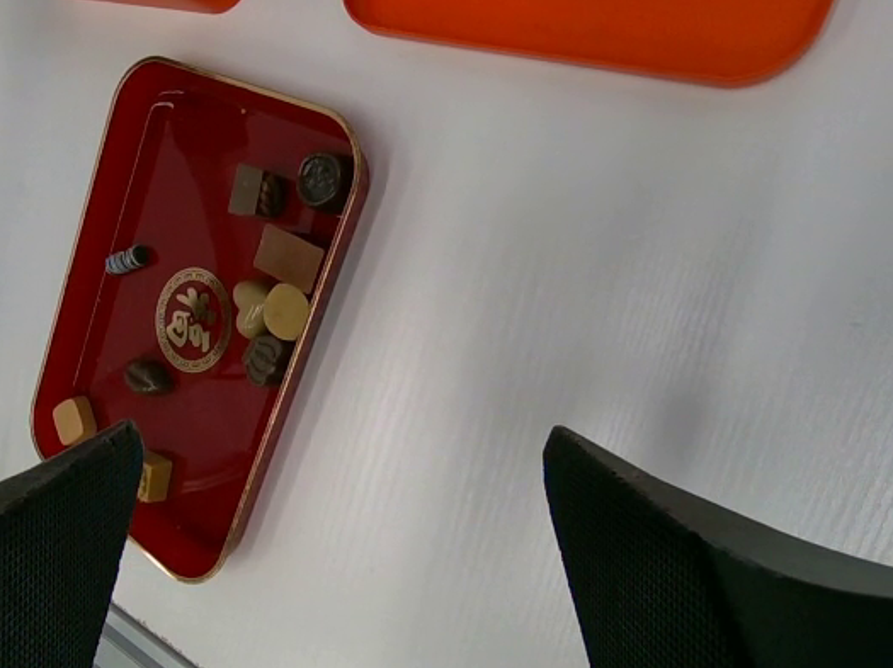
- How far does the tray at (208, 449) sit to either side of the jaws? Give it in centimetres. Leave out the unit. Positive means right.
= -7.3
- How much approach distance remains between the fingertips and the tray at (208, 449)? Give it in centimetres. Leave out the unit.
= 10.4
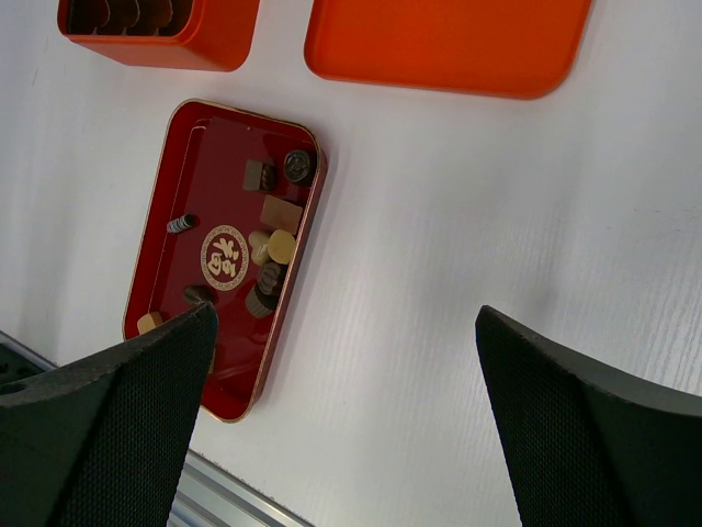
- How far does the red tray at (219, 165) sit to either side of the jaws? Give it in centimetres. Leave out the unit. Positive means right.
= -11.2
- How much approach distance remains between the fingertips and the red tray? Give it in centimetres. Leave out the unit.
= 21.8
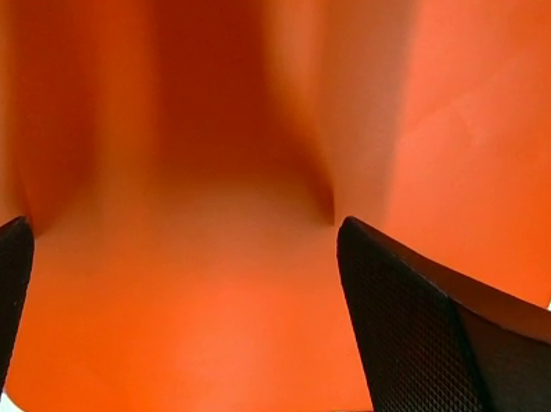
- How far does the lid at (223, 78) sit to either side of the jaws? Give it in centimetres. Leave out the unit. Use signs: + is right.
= +1.0
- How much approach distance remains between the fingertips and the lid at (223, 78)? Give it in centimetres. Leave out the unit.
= 2.1
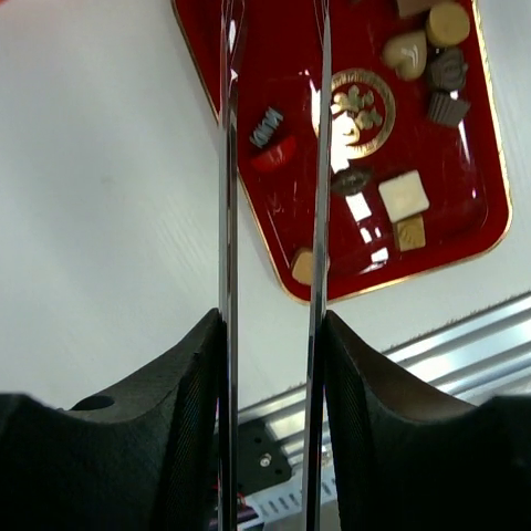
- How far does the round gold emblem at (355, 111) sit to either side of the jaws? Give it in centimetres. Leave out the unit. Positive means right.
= +5.4
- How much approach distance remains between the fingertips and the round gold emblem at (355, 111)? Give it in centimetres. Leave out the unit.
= 18.1
